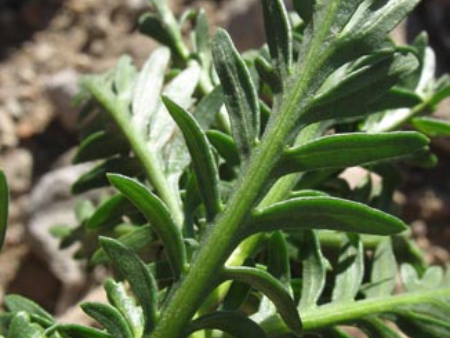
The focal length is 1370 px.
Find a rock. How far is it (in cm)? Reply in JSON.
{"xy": [51, 215], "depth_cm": 44.5}
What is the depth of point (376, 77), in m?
0.273
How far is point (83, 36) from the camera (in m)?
0.515
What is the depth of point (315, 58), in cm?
27.2
